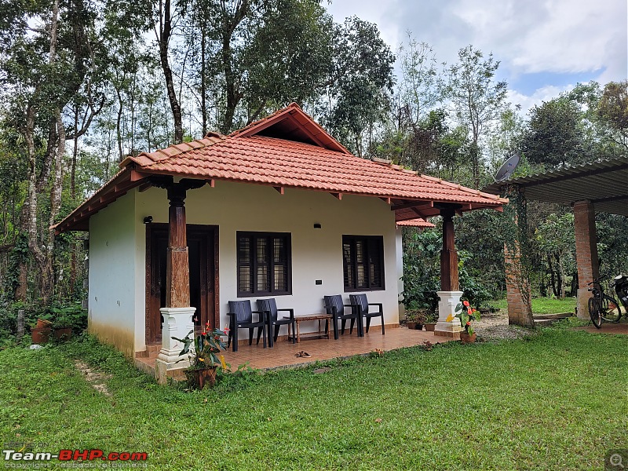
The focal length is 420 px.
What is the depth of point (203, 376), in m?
5.070
